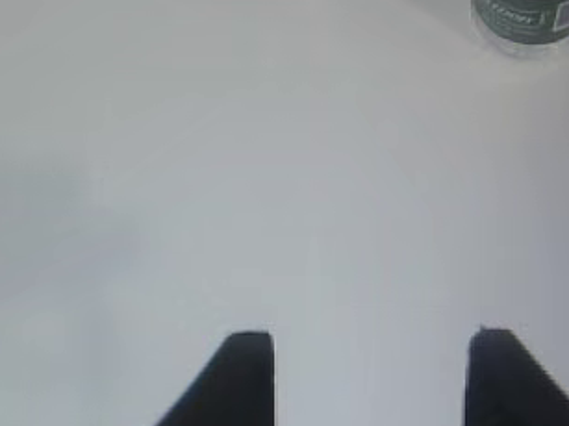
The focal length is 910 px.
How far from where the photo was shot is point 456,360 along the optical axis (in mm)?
425

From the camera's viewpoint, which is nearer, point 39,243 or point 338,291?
point 338,291

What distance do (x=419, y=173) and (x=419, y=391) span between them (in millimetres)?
105

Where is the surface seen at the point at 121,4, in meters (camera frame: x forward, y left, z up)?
(0.498, 0.088, 0.114)

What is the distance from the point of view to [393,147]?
1.482 ft

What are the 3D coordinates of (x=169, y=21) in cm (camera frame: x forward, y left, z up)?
(49.0, 6.2, 10.3)

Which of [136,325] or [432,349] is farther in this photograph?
[136,325]

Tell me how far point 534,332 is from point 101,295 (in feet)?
0.697

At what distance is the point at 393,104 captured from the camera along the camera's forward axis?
45.6 cm

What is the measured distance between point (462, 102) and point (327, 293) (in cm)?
11.7

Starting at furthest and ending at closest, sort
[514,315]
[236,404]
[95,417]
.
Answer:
[95,417] > [514,315] > [236,404]

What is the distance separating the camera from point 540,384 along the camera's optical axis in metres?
0.101

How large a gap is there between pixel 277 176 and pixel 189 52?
8.5 cm

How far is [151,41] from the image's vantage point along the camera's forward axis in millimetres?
490

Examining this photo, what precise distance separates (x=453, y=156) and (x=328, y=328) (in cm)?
10.4

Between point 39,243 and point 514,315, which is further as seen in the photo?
point 39,243

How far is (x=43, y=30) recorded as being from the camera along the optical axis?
0.503m

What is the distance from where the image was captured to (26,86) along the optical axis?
49.8 centimetres

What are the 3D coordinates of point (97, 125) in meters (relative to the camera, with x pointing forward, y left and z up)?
(0.485, 0.098, 0.047)

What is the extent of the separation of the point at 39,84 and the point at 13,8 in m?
0.049

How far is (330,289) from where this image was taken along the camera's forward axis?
444 millimetres

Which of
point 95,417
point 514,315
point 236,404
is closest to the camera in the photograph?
point 236,404

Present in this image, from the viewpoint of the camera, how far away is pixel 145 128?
1.575 ft
